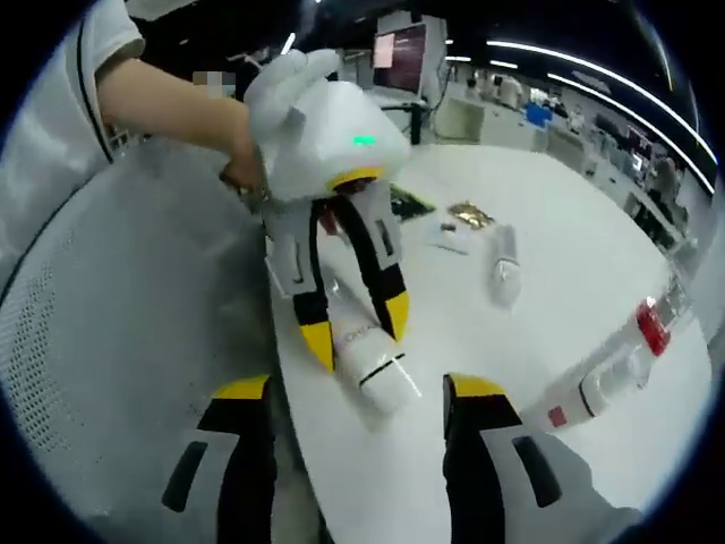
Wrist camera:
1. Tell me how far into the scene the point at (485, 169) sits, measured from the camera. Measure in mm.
499 mm
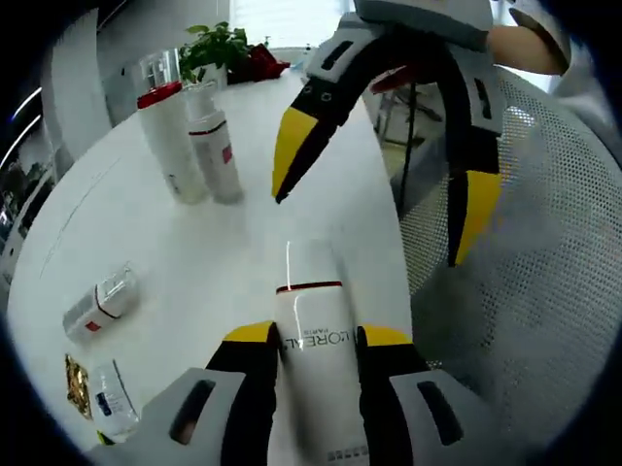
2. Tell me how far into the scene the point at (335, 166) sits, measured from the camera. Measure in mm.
249 mm
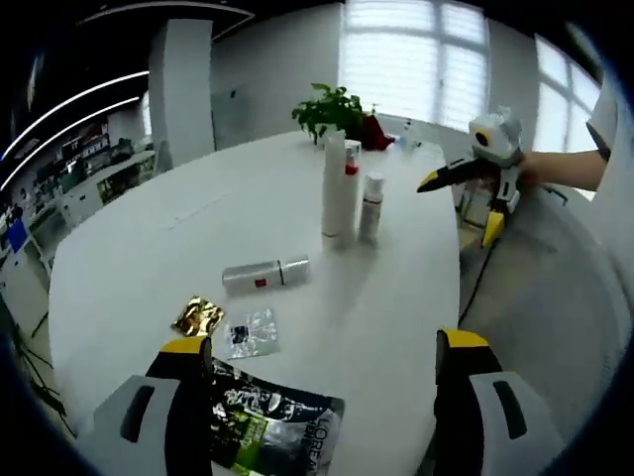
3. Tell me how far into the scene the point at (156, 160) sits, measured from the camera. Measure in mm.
1234 mm
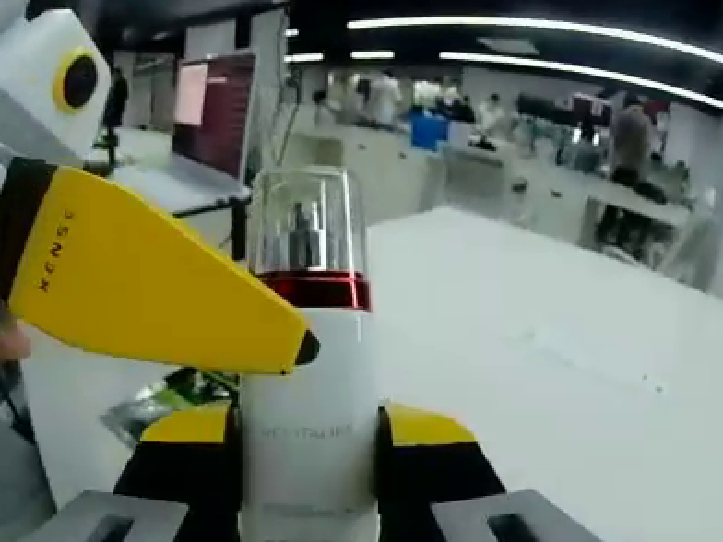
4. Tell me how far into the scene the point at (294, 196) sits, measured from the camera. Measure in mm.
120 mm
